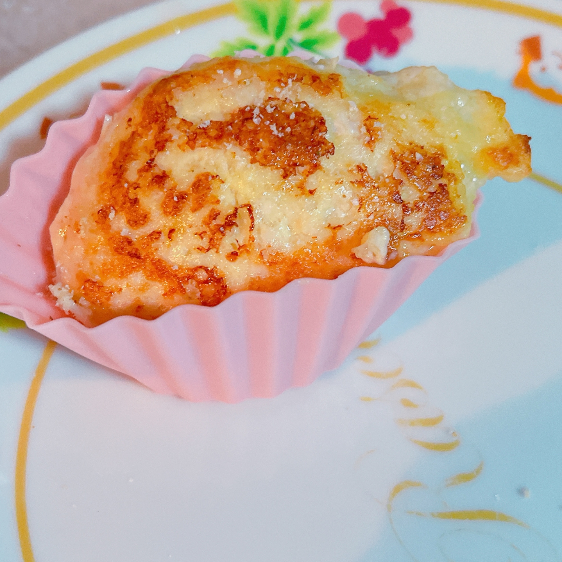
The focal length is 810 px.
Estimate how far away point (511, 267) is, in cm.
15.1
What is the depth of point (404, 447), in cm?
13.3
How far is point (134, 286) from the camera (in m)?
0.12
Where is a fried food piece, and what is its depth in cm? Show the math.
Location: (273, 182)
Endpoints: (50, 232), (526, 138)
Size in pixels = √((526 − 50)² + (232 − 138)²) = 485 px
True size ≈ 7.2 cm
Distance from the camera = focal length × true size / size in pixels = 810 × 7.2 / 485 = 12.0 cm
